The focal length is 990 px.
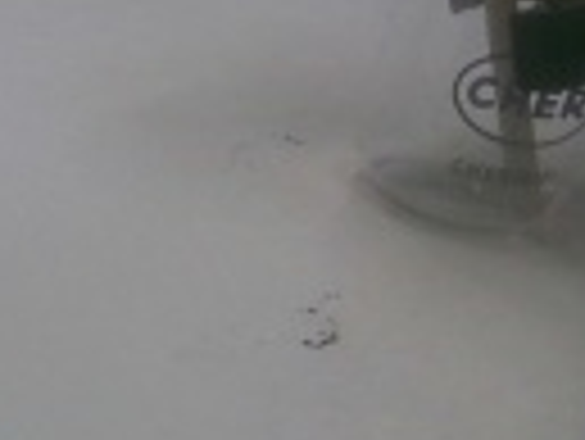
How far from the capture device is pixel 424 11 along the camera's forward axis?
1.061 ft

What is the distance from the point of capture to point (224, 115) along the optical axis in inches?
15.51

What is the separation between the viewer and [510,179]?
0.337m

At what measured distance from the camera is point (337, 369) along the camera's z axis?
0.260 m

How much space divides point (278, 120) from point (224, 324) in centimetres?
15.0

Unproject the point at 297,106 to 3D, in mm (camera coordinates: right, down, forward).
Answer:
(0, -46, 418)

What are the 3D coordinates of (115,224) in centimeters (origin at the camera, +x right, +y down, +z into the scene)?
(-5.4, 0.1, 30.0)

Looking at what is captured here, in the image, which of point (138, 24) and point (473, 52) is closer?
point (473, 52)

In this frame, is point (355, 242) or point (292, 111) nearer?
point (355, 242)

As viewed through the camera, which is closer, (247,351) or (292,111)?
(247,351)

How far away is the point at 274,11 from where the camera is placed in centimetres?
52.8

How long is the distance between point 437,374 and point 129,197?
11.0 cm

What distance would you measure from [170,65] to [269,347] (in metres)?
0.200

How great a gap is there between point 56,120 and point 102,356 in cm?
14.4

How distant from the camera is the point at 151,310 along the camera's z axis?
10.43 inches

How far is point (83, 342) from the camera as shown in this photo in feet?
0.801

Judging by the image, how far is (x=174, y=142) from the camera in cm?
36.2

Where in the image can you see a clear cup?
[501, 124]
